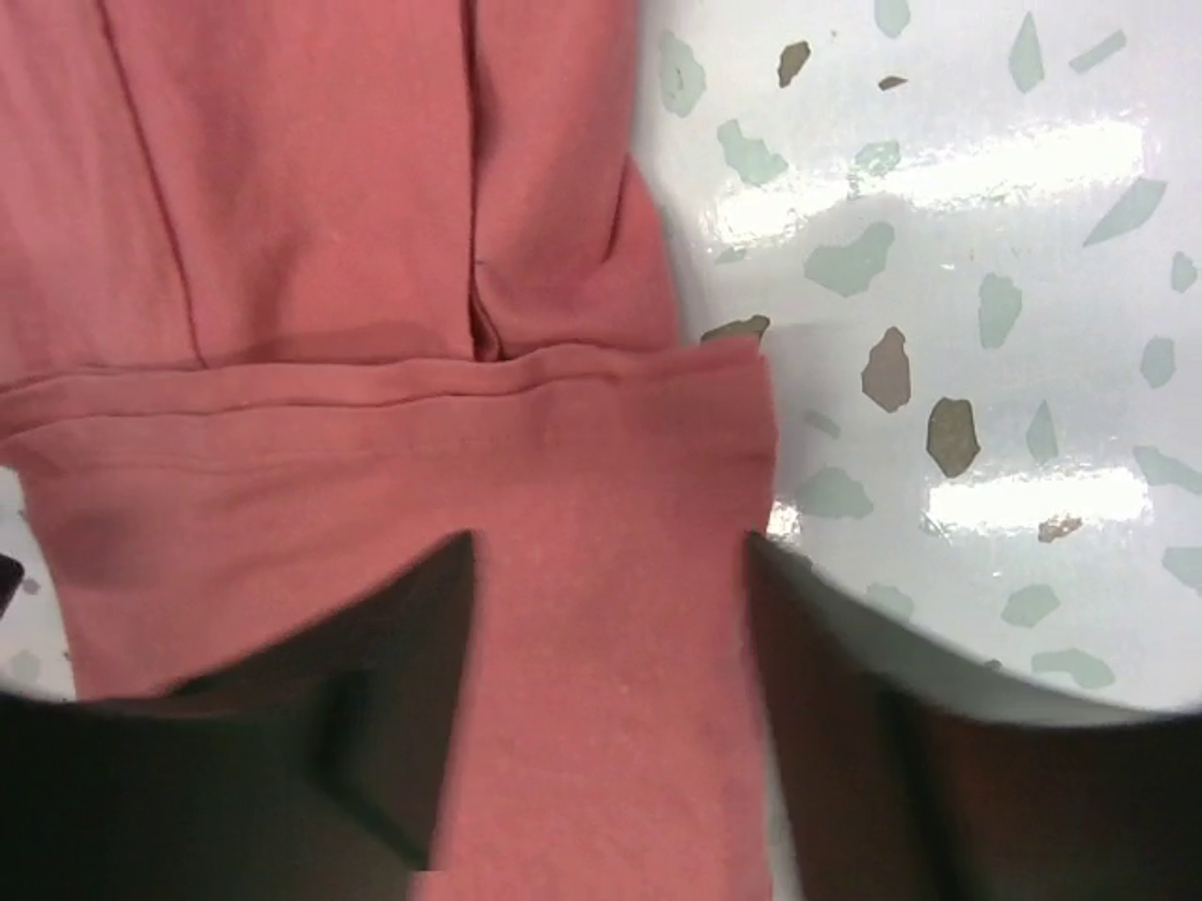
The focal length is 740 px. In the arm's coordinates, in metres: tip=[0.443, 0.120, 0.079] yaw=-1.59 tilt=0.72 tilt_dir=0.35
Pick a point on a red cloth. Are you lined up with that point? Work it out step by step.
Red cloth: pixel (335, 286)
Spot straight below the gripper: (675, 482)
Offset right in the picture ~ -0.107 m
Offset up in the picture ~ 0.053 m
Picture right, in the arm's axes = (cos(yaw), sin(yaw)) = (cos(-1.59), sin(-1.59)) = (-0.019, -1.000)
Picture up, in the arm's axes = (-sin(yaw), cos(yaw)) = (1.000, -0.019)
Move = offset right * picture right + offset up * picture up = -0.107 * (-0.019, -1.000) + 0.053 * (1.000, -0.019) = (0.055, 0.106) m
New position = tip + move = (0.443, 0.120) + (0.055, 0.106) = (0.498, 0.226) m
Length of the move = sqrt(0.055**2 + 0.106**2) = 0.119 m
Lined up (within 0.02 m)? 0.119 >= 0.02, so no
